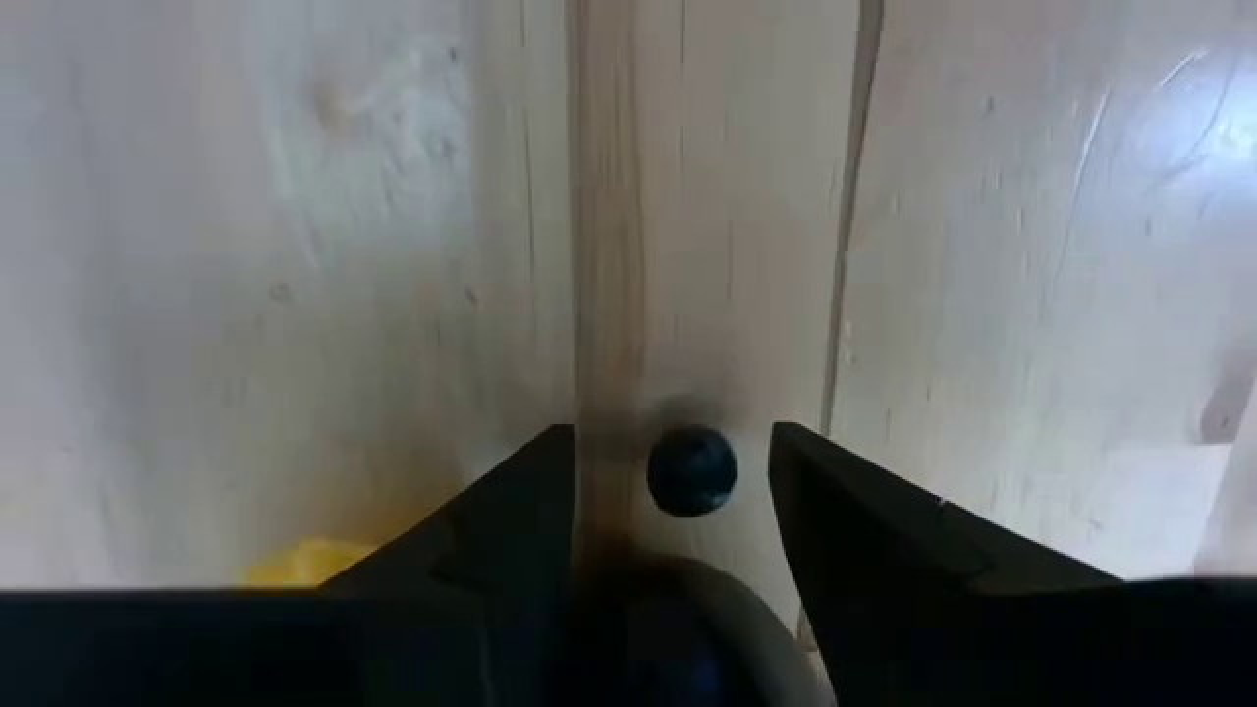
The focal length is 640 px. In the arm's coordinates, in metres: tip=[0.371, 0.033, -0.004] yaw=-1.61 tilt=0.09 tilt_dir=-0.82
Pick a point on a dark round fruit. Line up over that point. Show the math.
Dark round fruit: pixel (692, 468)
Going straight down, the gripper lands at: (686, 459)
Offset right in the picture: about 0.001 m
Offset up in the picture: about 0.000 m
Picture right, in the arm's axes = (cos(yaw), sin(yaw)) = (cos(-1.61), sin(-1.61)) = (-0.039, -0.999)
Picture up, in the arm's axes = (-sin(yaw), cos(yaw)) = (0.999, -0.039)
Move = offset right * picture right + offset up * picture up = 0.001 * (-0.039, -0.999) + 0.000 * (0.999, -0.039) = (0.000, -0.001) m
Target = tip + move = (0.371, 0.033) + (0.000, -0.001) = (0.371, 0.032) m
Length of the move = sqrt(0.000^2 + (-0.001)^2) = 0.001 m
Already lined up (within 0.02 m)? 0.001 < 0.02, so yes
